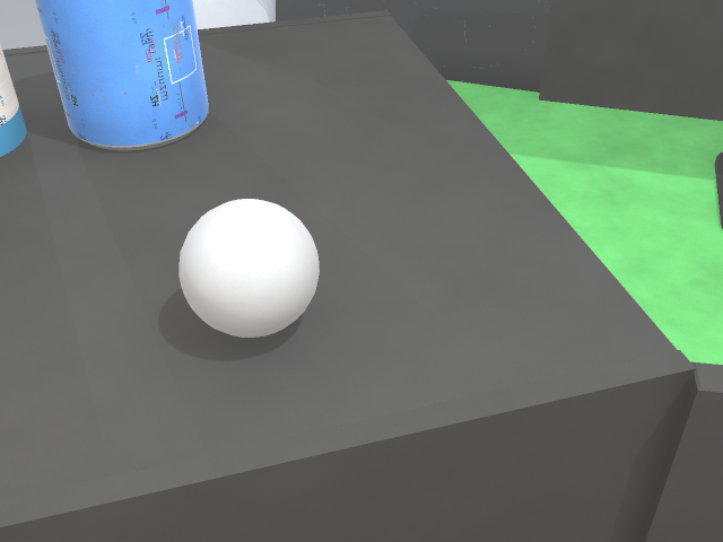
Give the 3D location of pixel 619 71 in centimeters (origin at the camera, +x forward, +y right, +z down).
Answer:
(72.5, 24.2, -18.7)

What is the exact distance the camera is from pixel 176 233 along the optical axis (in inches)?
13.60

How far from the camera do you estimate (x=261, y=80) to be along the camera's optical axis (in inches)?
18.63

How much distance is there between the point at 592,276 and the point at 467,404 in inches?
3.58

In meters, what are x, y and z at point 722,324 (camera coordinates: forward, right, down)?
(0.618, 0.289, 0.043)

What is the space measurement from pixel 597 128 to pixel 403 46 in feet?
1.469

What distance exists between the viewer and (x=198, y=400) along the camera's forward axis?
0.872 ft

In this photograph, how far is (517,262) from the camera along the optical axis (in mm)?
324

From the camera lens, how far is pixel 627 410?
10.85 inches

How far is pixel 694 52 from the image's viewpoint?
0.695 m

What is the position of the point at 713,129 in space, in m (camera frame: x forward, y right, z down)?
(0.882, 0.402, -0.162)

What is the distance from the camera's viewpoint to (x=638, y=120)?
903 millimetres

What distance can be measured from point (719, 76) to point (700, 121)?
0.688 ft

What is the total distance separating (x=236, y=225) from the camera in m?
0.262

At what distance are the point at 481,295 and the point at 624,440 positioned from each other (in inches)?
2.98

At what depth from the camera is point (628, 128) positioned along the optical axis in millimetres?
888

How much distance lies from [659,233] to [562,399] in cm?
51.1
